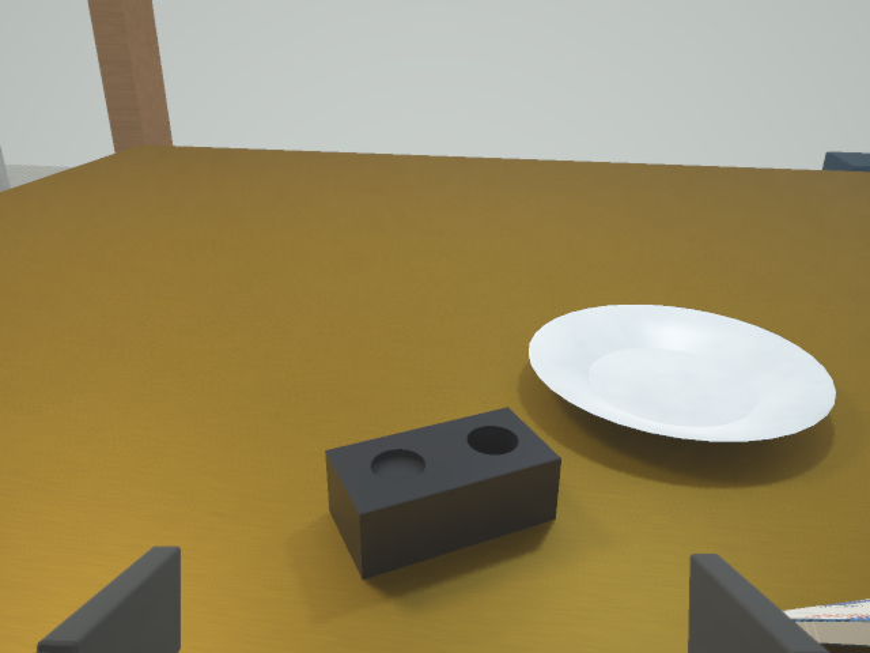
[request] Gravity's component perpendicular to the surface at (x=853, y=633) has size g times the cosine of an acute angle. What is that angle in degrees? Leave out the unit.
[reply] 90
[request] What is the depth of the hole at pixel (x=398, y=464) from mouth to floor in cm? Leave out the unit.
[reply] 0.4
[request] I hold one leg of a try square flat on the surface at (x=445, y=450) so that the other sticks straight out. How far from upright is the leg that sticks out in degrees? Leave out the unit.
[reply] 0
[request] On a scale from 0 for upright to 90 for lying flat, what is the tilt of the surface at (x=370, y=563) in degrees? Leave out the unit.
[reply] 0
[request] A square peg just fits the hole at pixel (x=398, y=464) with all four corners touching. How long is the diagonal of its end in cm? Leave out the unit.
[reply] 2.3
